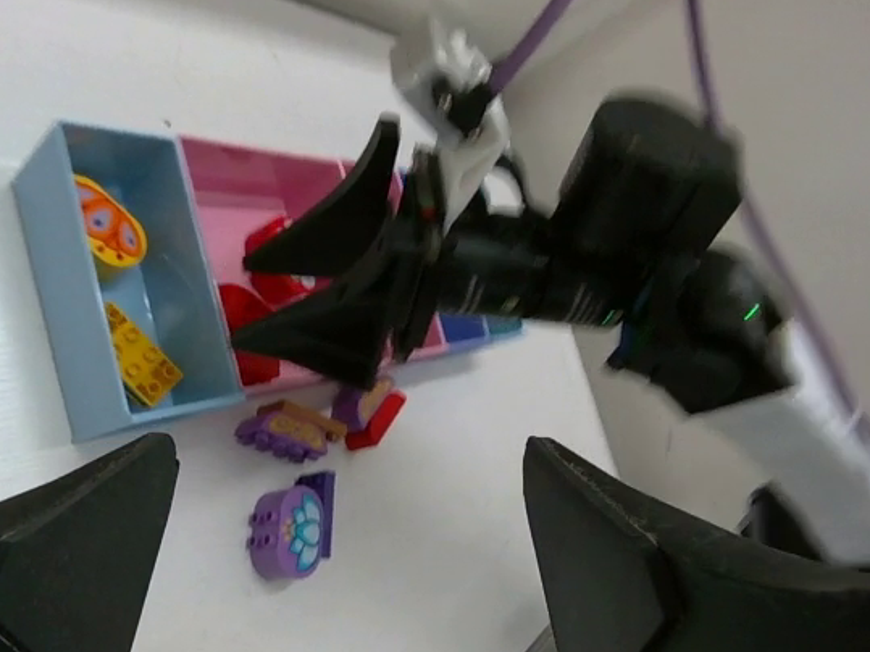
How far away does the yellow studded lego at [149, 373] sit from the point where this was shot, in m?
0.391 m
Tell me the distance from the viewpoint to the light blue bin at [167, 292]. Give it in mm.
410 mm
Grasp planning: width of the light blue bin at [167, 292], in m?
0.098 m
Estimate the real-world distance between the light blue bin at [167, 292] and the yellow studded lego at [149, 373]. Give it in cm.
5.6 cm
